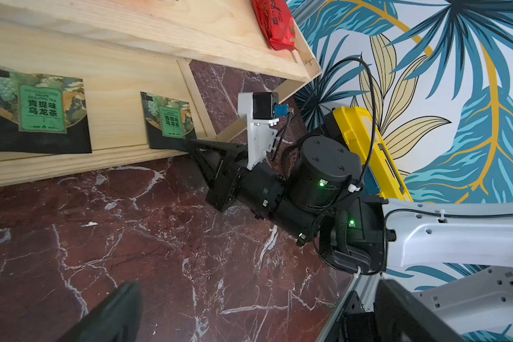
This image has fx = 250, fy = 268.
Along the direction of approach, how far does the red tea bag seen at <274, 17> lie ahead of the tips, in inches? 9.3 in forward.
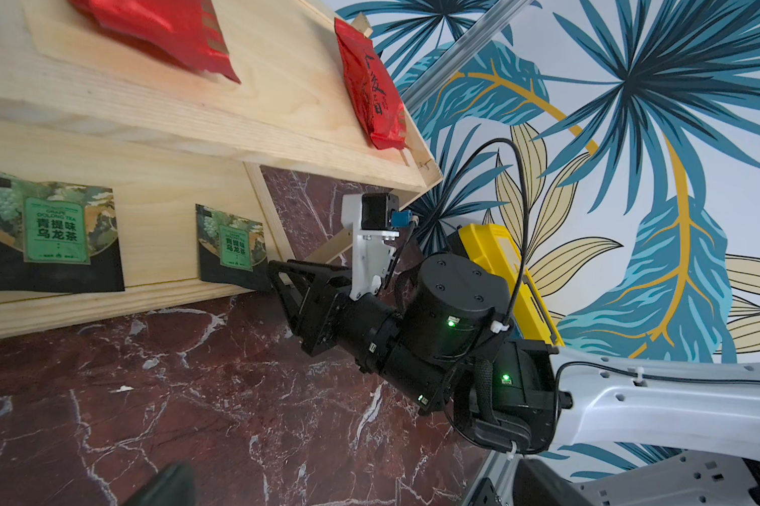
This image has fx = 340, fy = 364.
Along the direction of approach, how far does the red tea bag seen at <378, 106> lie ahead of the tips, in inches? 9.1 in forward.
